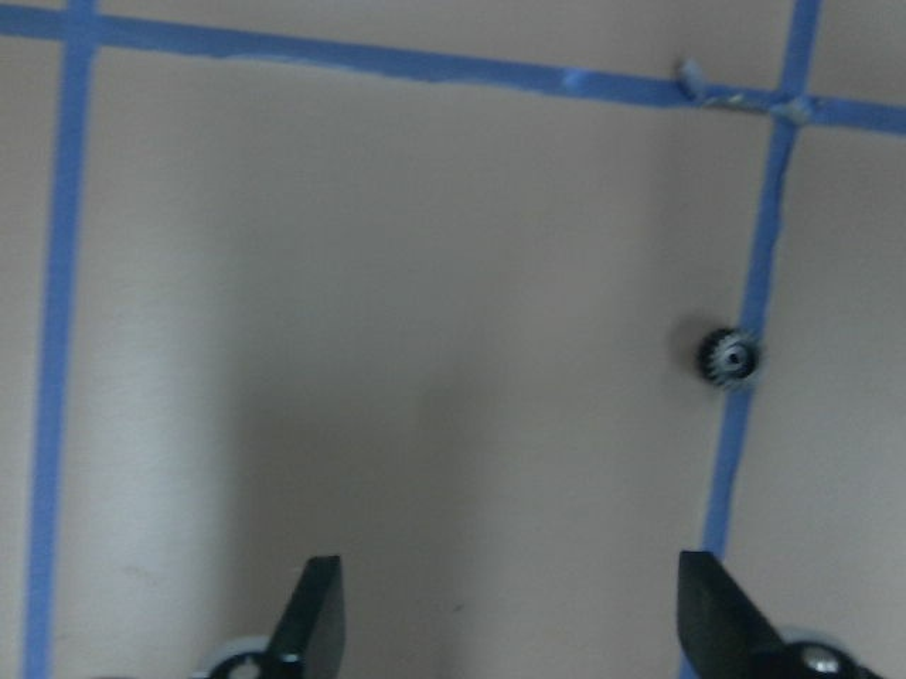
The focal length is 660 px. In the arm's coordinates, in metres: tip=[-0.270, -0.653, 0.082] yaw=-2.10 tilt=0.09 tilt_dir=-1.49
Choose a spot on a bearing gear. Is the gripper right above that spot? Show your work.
Bearing gear: pixel (729, 355)
Where the gripper would land: (475, 481)
Offset right in the image ≈ 0.097 m
Offset up in the image ≈ 0.045 m
Image right, in the arm's axes = (cos(yaw), sin(yaw)) = (cos(-2.10), sin(-2.10)) = (-0.505, -0.863)
Image up, in the arm's axes = (-sin(yaw), cos(yaw)) = (0.863, -0.505)
Move = offset right × image right + offset up × image up = 0.097 × (-0.505, -0.863) + 0.045 × (0.863, -0.505) = (-0.010, -0.106) m
Target = tip + move = (-0.270, -0.653) + (-0.010, -0.106) = (-0.280, -0.759) m
Length of the move = √((-0.010)² + (-0.106)²) = 0.106 m
Lined up (within 0.02 m)? 0.106 ≥ 0.02, so no
